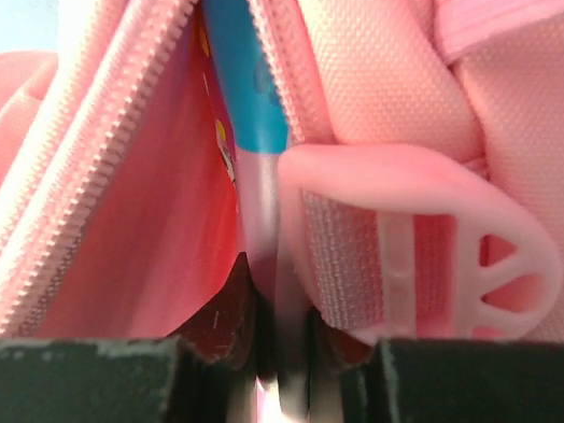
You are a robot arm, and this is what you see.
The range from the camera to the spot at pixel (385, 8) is 0.08 m.
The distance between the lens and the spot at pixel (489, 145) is 0.08 m.
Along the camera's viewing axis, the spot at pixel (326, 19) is 0.08 m out.
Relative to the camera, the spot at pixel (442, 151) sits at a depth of 0.08 m.
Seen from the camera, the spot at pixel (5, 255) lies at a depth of 0.08 m.
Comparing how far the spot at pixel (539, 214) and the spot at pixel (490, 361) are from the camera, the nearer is the spot at pixel (490, 361).
